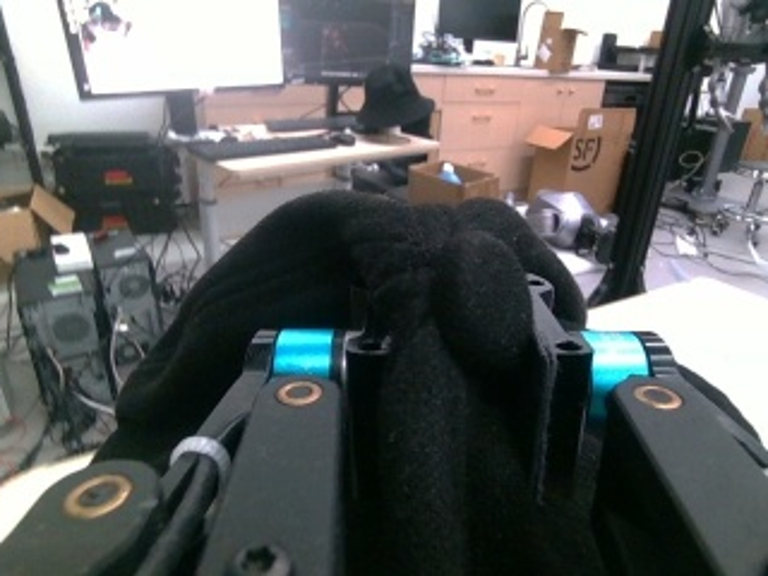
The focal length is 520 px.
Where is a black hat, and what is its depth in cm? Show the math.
Location: (397, 106)
Opposite edges: (396, 66), (396, 126)
Apparent size = 126 - 66 = 60 px
True size ≈ 18.6 cm
Depth = focal length · true size / apparent size = 520 · 18.6 / 60 = 161.2 cm
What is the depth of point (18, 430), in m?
1.350
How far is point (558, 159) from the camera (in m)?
3.001
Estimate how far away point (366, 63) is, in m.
1.899
